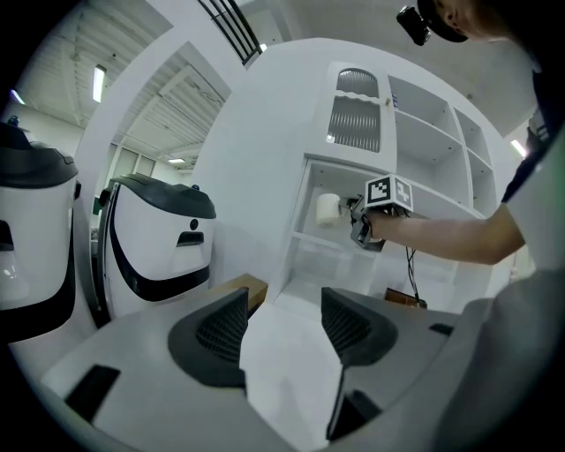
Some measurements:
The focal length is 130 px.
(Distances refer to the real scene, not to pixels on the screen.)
The distance of pixel column 180, row 271 from pixel column 375, row 237 is about 75 centimeters.
The distance of pixel column 282, row 260 from pixel column 387, row 275 is about 55 centimeters.
The distance of pixel column 208, row 326 from pixel column 235, row 208 is about 87 centimeters.
In this image, the depth of pixel column 375, row 237 is roughly 28 centimeters.
The depth of pixel column 180, row 271 minus the depth of pixel column 208, row 326 comes out to 45 centimeters.
The camera is separated from pixel column 387, row 275 by 53 centimeters.
Of pixel column 235, row 208 and pixel column 282, row 260, the lower depth value goes to pixel column 282, row 260.
